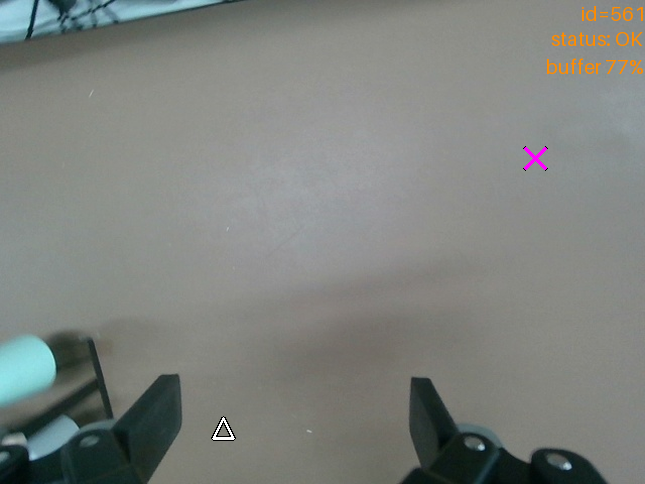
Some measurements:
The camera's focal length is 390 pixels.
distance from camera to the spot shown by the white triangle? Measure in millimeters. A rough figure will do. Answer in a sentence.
The camera sees the spot shown by the white triangle at a depth of 583mm.
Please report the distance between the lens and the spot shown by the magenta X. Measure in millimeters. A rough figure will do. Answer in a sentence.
In this image, the depth of the spot shown by the magenta X is roughly 573mm.
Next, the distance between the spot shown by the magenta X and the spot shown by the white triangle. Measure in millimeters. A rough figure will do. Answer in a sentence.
A straight line from the spot shown by the magenta X to the spot shown by the white triangle would be 615mm long.
